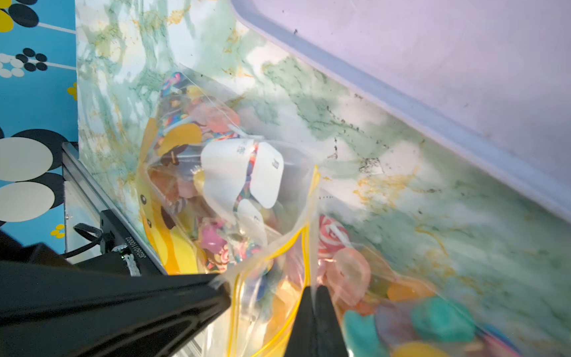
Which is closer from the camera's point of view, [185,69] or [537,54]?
[537,54]

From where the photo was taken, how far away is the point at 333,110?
0.416ft

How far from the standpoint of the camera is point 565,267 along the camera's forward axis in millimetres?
77

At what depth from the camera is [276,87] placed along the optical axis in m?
0.149

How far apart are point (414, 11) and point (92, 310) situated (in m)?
0.168

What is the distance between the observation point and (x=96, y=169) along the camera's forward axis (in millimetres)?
392

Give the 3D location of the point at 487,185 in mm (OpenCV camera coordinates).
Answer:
(88, 3, 88)

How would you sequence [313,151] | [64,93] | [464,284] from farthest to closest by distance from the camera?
[64,93] > [313,151] > [464,284]

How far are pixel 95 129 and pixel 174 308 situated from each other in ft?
1.293

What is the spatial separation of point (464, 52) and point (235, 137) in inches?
4.73

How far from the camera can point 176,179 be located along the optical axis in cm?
15.7

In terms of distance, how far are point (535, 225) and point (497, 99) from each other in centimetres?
5.1

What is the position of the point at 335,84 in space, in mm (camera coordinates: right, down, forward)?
(29, -50, 124)

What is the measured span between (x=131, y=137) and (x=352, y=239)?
29.8 centimetres

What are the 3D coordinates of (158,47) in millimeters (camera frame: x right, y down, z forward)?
(-125, -123, 233)

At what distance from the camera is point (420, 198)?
105 mm

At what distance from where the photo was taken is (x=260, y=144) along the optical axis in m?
0.118

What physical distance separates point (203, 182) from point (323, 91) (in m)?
0.089

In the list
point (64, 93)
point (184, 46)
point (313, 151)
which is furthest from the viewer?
point (64, 93)

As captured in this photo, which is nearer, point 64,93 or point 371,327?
point 371,327

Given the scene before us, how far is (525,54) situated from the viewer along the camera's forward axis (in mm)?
75

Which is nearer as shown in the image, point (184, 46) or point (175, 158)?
point (175, 158)

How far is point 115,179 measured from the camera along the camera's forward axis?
0.346 metres
